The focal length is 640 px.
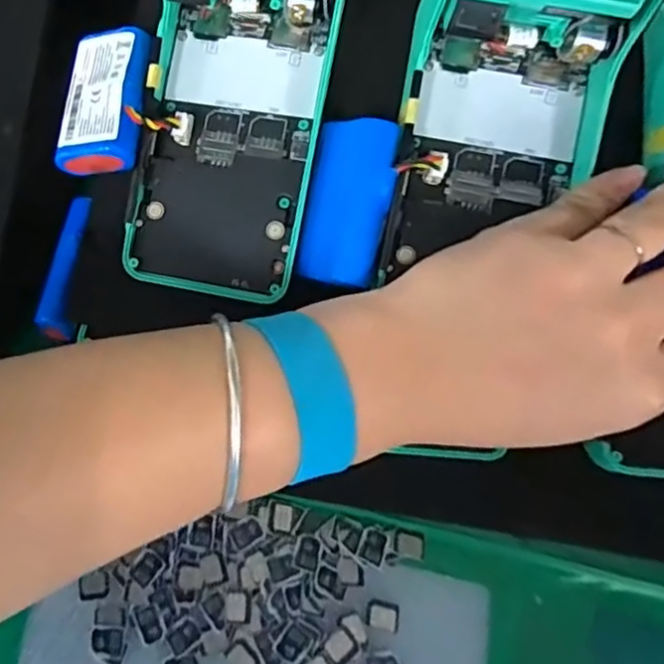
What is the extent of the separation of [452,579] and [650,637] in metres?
0.089

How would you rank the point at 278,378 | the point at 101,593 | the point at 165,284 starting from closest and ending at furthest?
the point at 278,378
the point at 165,284
the point at 101,593

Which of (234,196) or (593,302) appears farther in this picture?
(234,196)

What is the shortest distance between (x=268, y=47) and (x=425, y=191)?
9.2cm

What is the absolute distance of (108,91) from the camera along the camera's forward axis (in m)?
0.247

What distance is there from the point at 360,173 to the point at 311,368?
0.282ft

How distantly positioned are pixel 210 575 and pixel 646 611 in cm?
19.5

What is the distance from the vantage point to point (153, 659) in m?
0.293

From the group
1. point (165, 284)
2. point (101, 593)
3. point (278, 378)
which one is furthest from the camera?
point (101, 593)

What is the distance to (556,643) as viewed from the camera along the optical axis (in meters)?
0.333

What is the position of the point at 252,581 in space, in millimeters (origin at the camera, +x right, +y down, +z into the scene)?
(-40, 109, 307)

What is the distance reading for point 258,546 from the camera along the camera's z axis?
1.018ft

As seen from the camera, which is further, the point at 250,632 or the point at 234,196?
the point at 250,632

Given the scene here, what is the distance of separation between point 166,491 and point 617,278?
16.4cm

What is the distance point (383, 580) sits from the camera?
0.319 metres

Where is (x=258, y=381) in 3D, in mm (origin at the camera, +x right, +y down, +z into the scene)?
(-25, 14, 207)

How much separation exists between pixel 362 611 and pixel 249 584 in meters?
0.050

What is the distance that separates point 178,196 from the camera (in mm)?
266

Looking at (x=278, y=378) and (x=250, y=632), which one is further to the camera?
(x=250, y=632)

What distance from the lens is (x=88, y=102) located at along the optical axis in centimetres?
24.7

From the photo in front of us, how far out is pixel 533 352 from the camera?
0.229 metres

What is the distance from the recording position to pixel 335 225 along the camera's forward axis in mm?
258

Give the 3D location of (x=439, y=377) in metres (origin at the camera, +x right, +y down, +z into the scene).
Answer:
(0.032, 0.012, 0.228)
